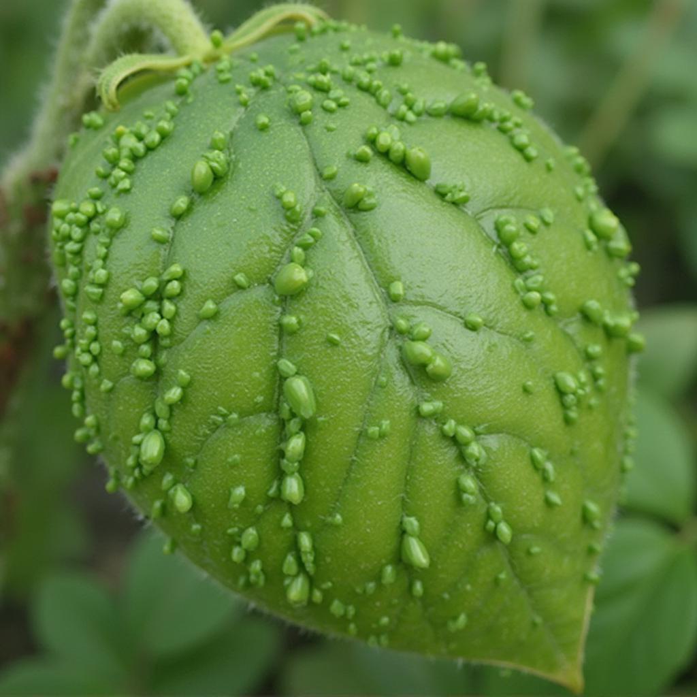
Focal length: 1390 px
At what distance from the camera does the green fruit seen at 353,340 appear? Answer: Around 11.5 centimetres.
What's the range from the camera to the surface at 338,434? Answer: Looks like 11.6 centimetres.
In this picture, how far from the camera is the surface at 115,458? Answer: Estimated at 12.4 centimetres.
